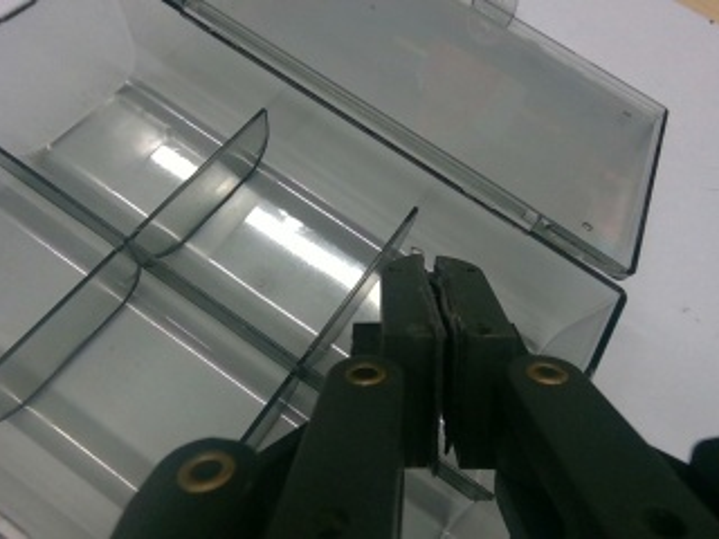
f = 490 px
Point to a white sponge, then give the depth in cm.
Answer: This photo doesn't show any white sponge.
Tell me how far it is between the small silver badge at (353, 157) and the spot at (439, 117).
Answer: I don't see any small silver badge in this image.
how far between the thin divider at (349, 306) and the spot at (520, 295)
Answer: 6.5 centimetres
